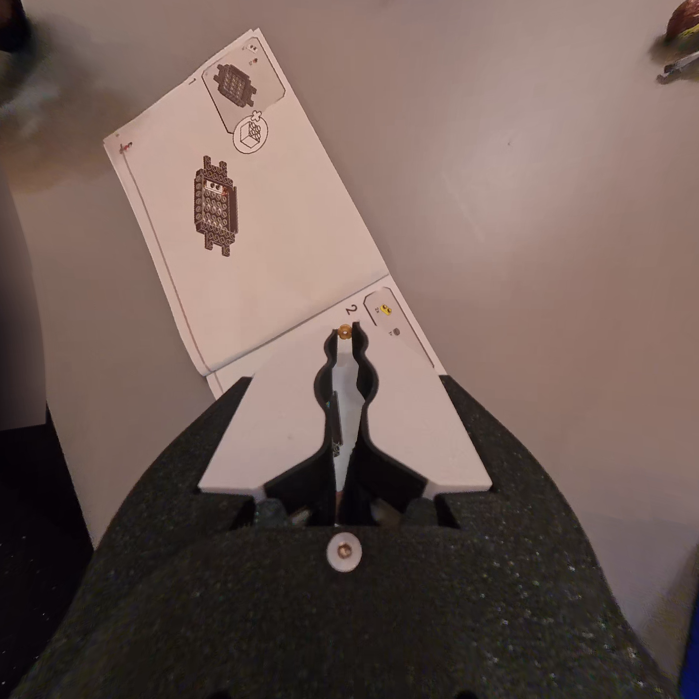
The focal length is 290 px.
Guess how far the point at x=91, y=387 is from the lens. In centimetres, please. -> roughly 19.8 centimetres
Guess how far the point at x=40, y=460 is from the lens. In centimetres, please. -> roughly 19.9 centimetres
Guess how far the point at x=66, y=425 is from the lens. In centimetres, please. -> roughly 20.0 centimetres
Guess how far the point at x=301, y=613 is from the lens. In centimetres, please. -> roughly 4.3 centimetres
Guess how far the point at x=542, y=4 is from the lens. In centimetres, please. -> roughly 15.9 centimetres
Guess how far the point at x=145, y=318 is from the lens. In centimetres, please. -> roughly 19.4 centimetres
